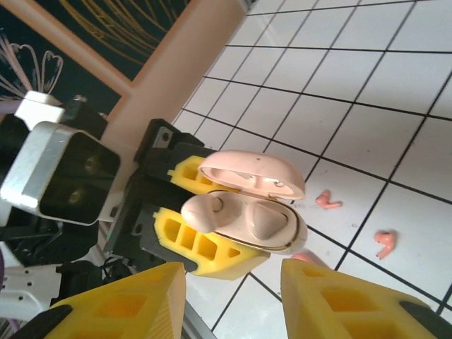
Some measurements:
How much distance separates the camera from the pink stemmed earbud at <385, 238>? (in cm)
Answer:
31.4 cm, roughly.
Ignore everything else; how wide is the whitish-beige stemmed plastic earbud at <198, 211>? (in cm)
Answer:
I'd put it at 1.5 cm.
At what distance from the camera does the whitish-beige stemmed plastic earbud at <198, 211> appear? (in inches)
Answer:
It's roughly 4.8 in from the lens.
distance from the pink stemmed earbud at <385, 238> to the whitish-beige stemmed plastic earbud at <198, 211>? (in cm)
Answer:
Around 27.8 cm, point to point.
